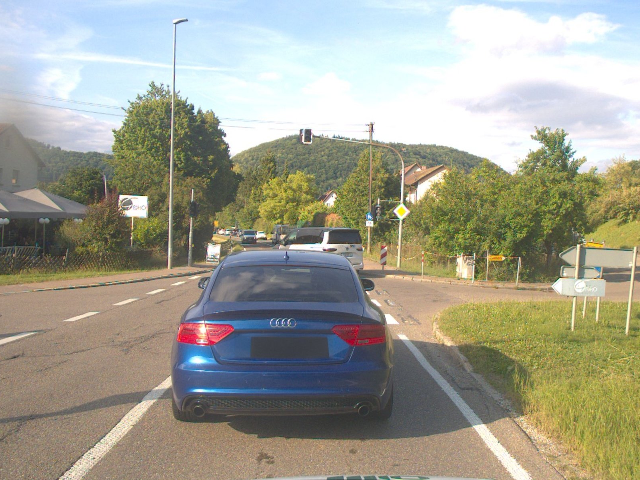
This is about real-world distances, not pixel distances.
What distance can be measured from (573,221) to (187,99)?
176 ft

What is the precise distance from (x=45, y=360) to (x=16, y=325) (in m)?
4.23

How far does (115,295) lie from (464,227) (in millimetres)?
15730

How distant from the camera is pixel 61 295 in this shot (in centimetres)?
1853

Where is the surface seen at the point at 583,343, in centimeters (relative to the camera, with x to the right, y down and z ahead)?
(415, 155, 1002)

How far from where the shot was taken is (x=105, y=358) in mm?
8397

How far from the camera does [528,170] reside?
28347mm

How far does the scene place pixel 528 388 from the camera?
21.2 ft

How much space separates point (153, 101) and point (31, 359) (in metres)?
68.4

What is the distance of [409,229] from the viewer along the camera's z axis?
45.0 m

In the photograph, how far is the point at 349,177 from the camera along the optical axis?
57.3 m

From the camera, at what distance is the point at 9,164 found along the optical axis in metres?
52.5

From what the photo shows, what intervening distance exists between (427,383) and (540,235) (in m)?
24.4

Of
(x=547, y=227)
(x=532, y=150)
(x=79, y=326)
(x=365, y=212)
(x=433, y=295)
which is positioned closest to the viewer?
(x=79, y=326)

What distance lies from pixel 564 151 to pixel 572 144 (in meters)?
0.55

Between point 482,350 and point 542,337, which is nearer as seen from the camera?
point 482,350

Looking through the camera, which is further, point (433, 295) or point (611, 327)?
point (433, 295)

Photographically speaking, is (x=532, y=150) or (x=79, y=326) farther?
(x=532, y=150)

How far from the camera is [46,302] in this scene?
650 inches

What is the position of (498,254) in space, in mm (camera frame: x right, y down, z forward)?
(7670, 588, 27534)

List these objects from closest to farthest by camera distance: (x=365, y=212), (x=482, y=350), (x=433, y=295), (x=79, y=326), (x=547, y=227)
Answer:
(x=482, y=350)
(x=79, y=326)
(x=433, y=295)
(x=547, y=227)
(x=365, y=212)

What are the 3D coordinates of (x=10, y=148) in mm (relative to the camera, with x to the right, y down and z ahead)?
(-24785, -7013, 52684)

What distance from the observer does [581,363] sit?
25.7 ft
